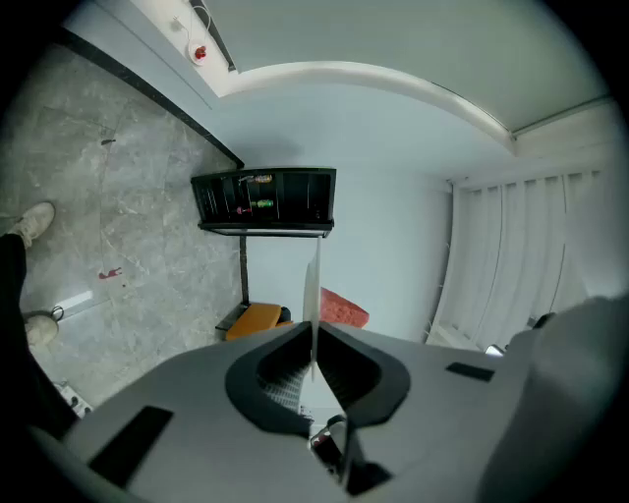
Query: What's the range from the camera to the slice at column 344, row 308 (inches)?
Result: Depth: 5.7 inches.
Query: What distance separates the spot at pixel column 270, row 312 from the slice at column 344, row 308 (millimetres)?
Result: Roughly 1720 millimetres.
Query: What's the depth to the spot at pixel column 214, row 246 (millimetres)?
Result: About 1252 millimetres from the camera.
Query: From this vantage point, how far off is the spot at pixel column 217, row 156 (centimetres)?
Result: It's 108.9 centimetres away.
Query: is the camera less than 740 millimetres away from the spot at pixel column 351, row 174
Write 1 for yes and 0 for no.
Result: 0
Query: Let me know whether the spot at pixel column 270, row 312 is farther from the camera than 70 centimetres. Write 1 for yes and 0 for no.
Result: 1
